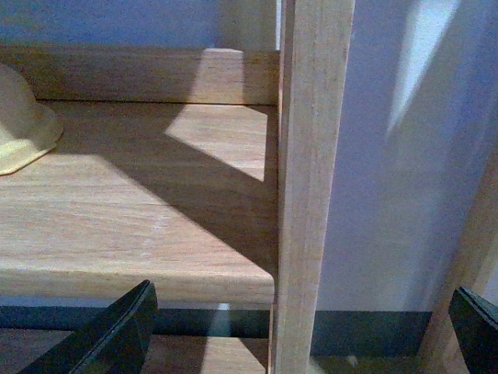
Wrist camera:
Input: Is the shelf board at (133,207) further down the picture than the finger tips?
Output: no
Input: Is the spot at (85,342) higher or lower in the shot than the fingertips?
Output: lower
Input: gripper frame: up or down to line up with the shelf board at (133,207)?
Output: down
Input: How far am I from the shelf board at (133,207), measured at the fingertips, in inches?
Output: roughly 6.2 inches
